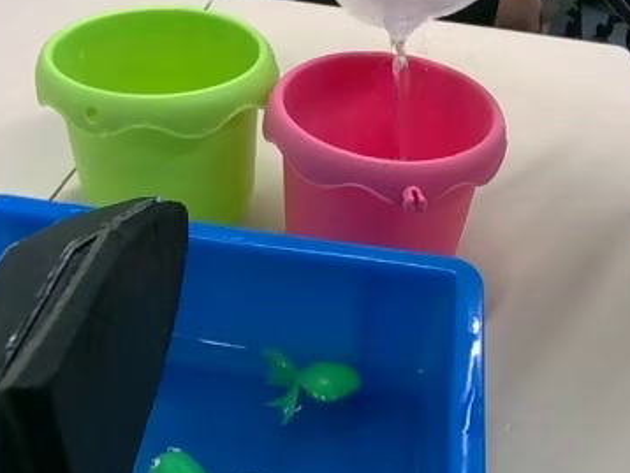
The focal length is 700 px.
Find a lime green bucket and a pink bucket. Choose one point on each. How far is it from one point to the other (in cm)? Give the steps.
Lime green bucket: pixel (150, 123), depth ≈ 31.3 cm
Pink bucket: pixel (354, 189), depth ≈ 30.4 cm
Gap in the image plane ≈ 9.7 cm
Depth gap = 31.3 - 30.4 = 0.9 cm
Straight-line distance = √(gap in the image plane² + depth gap²) = √(9.7² + 0.9²) = 9.7 cm
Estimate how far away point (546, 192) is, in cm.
45.4
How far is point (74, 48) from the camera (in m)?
0.363
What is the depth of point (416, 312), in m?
0.279
